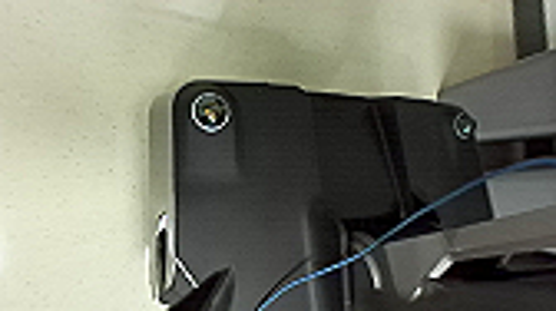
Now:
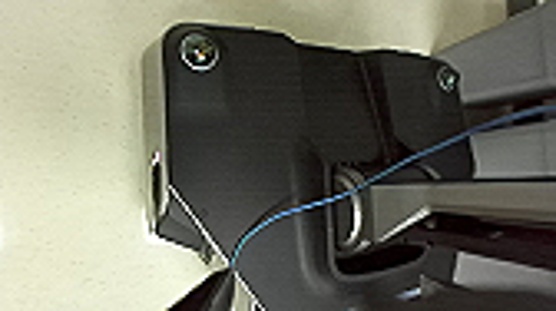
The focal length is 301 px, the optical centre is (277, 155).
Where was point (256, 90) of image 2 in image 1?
[268, 149]
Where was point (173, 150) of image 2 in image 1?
[181, 219]
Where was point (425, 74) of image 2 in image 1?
[440, 122]
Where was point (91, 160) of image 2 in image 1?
[93, 208]
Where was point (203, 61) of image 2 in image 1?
[214, 120]
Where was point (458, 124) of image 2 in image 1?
[474, 172]
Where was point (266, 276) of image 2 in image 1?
out of view
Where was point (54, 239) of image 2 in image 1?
[51, 293]
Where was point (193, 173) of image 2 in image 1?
[202, 242]
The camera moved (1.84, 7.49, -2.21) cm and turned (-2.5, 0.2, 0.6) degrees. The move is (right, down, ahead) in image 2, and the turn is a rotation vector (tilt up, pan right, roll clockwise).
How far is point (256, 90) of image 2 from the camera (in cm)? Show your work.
In image 1: (268, 149)
Lens distortion: small
Corrected for the turn = (268, 149) rotated by (2.5, -0.2, -0.6) degrees = (267, 136)
Parallax in y = 136 − 90 = 46 px
Pixels from centre = 136 − 155 = -19 px
Depth = (focal length × move down − pixels from centre × move ahead) / parallax = (301 × 7.49 − (-19) × (-2.21)) / 46 = (2254.49 − 41.99) / 46 = 2212.5 / 46 = 48.1 cm
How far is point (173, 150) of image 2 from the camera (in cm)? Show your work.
In image 1: (181, 219)
Lens distortion: small
Corrected for the turn = (181, 219) rotated by (2.5, -0.2, -0.6) degrees = (181, 206)
Parallax in y = 206 − 150 = 56 px
Pixels from centre = 206 − 155 = 51 px
Depth = (focal length × move down − pixels from centre × move ahead) / parallax = (301 × 7.49 − 51 × (-2.21)) / 56 = (2254.49 − (-112.71)) / 56 = 2367.2 / 56 = 42.3 cm
